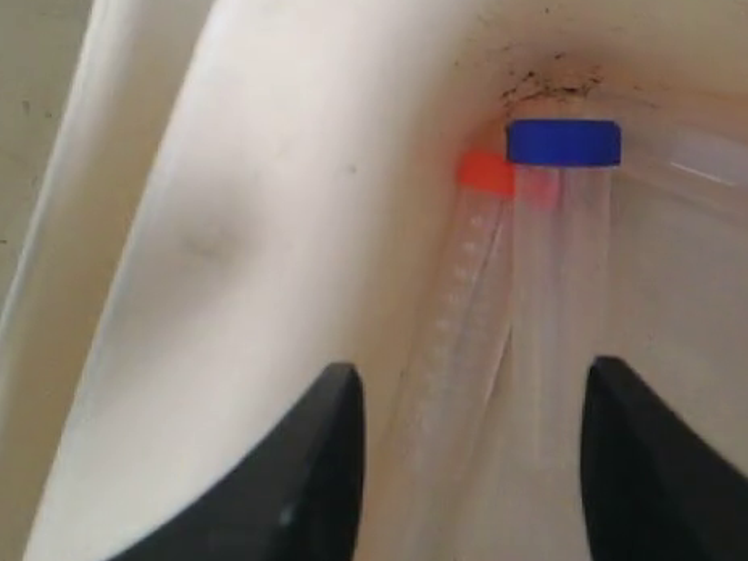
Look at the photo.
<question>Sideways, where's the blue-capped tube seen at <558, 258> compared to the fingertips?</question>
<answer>Just about 3.0 centimeters to the right.</answer>
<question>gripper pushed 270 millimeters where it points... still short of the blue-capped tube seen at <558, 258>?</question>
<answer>No</answer>
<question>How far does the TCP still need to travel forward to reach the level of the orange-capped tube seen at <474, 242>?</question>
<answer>Roughly 15.4 centimeters ahead of the tips.</answer>
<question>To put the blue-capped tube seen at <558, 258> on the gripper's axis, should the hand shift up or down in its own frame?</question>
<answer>Move down.</answer>
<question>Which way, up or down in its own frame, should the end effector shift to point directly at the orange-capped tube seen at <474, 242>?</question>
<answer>The gripper should go down.</answer>
